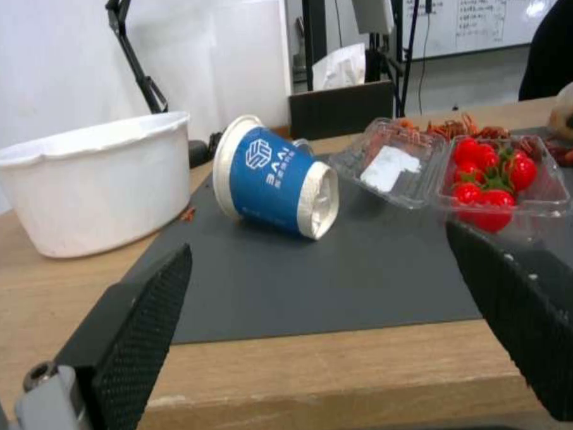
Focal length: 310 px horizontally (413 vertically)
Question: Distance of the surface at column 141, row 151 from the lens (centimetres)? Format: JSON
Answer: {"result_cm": 33.3}

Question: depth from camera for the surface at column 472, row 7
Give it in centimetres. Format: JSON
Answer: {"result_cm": 233.1}

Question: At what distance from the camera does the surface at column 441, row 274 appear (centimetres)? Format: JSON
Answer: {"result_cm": 23.4}

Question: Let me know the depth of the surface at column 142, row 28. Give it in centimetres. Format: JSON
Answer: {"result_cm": 73.6}

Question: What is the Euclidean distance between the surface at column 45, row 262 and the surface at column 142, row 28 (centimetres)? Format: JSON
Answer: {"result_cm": 53.9}

